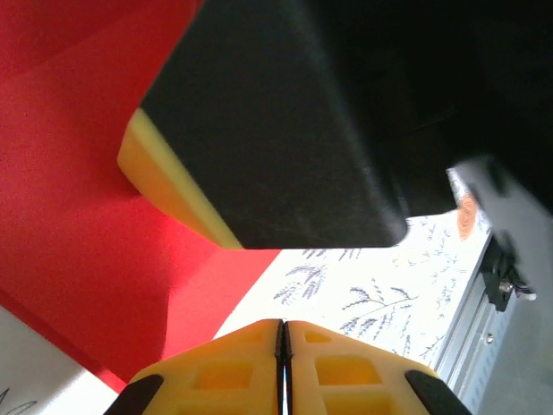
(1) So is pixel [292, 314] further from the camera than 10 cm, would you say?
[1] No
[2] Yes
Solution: [2]
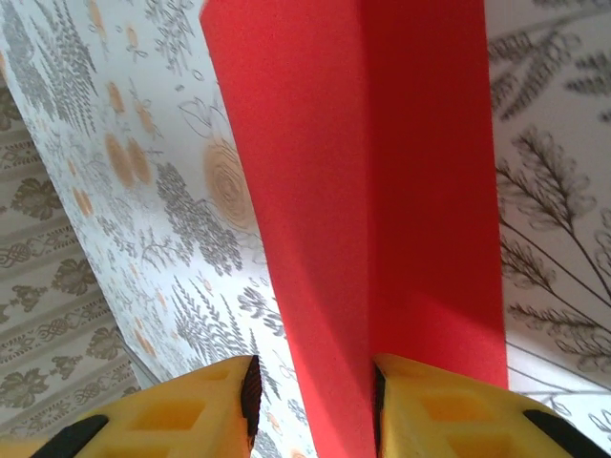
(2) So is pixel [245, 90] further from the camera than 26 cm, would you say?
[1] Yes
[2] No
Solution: [2]
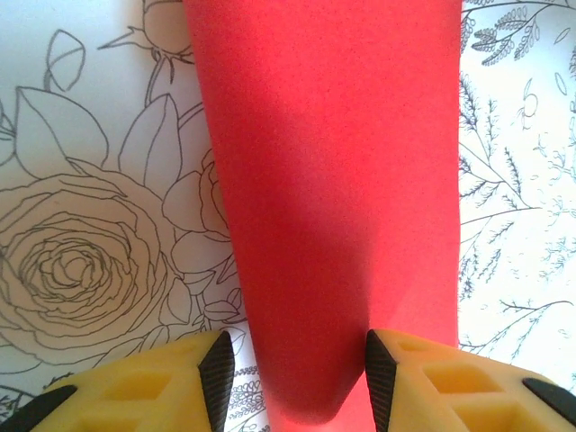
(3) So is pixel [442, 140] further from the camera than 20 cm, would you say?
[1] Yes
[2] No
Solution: [2]
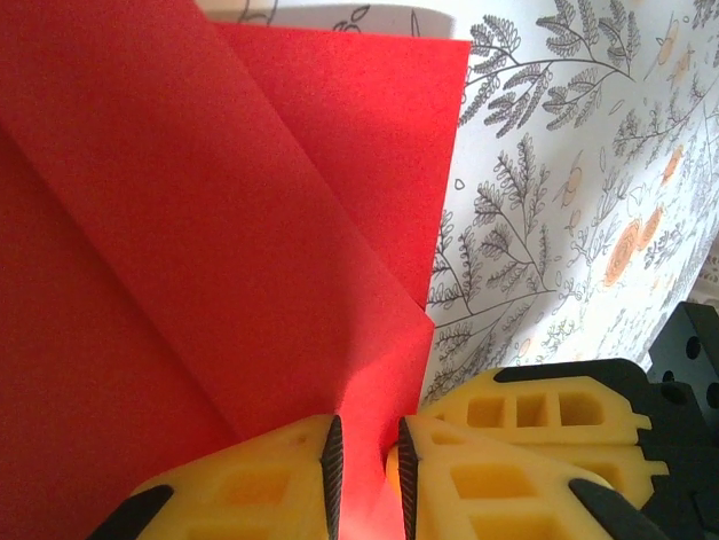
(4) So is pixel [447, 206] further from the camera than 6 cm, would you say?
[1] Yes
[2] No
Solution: [1]
